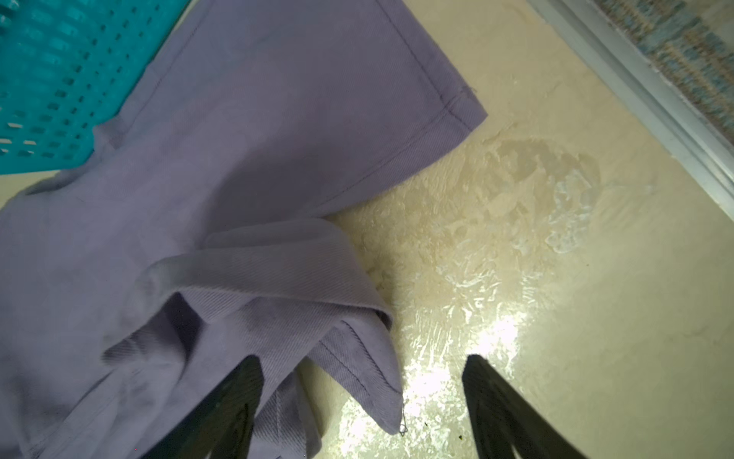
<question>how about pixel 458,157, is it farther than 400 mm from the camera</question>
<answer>no</answer>
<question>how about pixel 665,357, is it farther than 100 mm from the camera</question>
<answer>yes</answer>
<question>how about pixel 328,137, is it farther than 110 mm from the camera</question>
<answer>yes</answer>
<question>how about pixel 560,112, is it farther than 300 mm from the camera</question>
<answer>no</answer>
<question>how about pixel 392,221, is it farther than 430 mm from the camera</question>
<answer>no</answer>
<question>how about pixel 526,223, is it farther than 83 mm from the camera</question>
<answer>yes</answer>
